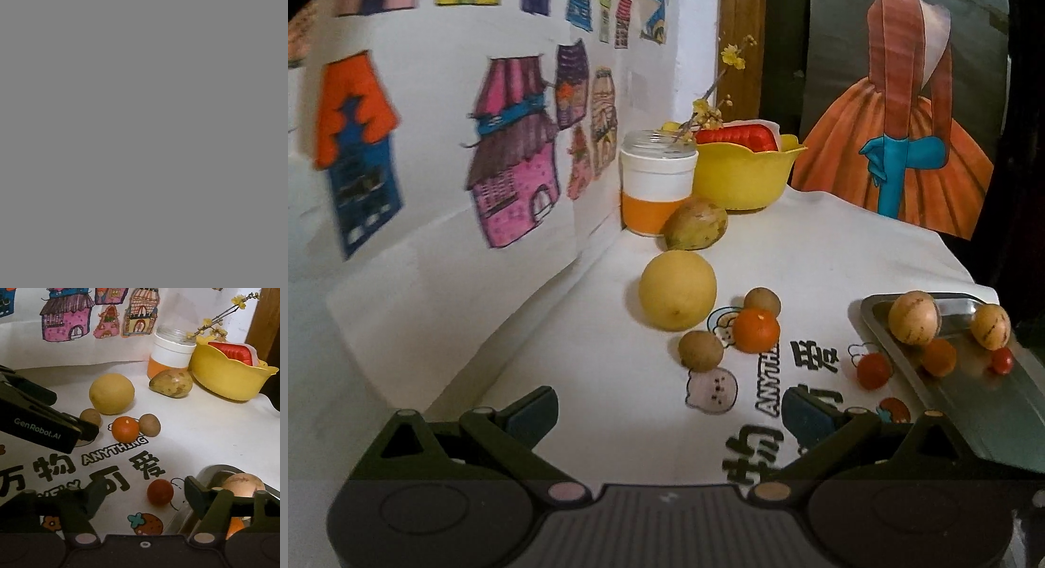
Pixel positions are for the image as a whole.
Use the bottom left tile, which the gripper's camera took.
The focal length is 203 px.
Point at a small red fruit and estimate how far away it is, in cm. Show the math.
Location: (160, 492)
Edge pixels: (146, 492), (173, 492)
Size in pixels = 173 - 146 = 27 px
Actual size: about 2.4 cm
Distance = focal length * actual size / size in pixels = 203 * 2.4 / 27 = 18.0 cm
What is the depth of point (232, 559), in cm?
4.3
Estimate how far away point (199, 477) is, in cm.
21.1
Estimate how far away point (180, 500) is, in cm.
18.8
